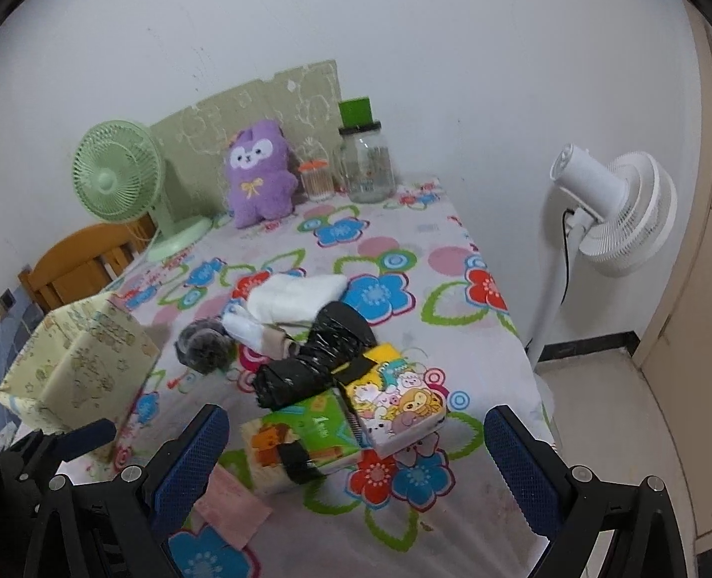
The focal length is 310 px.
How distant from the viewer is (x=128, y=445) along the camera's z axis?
207mm

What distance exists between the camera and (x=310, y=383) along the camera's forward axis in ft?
0.678

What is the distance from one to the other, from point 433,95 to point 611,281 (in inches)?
31.39

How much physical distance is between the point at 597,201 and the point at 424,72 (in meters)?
0.418

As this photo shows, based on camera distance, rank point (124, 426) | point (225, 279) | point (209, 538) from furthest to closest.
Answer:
point (225, 279)
point (124, 426)
point (209, 538)

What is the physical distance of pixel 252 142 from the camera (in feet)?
1.763

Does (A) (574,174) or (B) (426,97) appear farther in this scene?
(B) (426,97)

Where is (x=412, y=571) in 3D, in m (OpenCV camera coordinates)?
(0.032, 0.154, 0.114)

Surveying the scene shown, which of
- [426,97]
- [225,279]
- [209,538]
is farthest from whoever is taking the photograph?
[426,97]

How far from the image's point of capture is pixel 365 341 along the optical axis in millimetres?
233

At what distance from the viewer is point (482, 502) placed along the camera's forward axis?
139 mm

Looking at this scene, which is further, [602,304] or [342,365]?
[602,304]

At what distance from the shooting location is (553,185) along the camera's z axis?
0.604m

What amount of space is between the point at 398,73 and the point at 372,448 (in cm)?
63.0

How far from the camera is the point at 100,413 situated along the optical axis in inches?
7.74

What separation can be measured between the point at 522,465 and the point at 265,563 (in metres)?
0.164

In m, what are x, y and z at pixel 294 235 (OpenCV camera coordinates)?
(-0.097, -0.086, 0.479)

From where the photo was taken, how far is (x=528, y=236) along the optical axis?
0.692m

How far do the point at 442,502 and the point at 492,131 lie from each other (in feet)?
2.189

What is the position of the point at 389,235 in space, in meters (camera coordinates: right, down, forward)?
(0.046, -0.074, 0.418)

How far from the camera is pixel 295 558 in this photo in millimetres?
128

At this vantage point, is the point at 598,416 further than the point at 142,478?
Yes

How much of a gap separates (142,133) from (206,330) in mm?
412
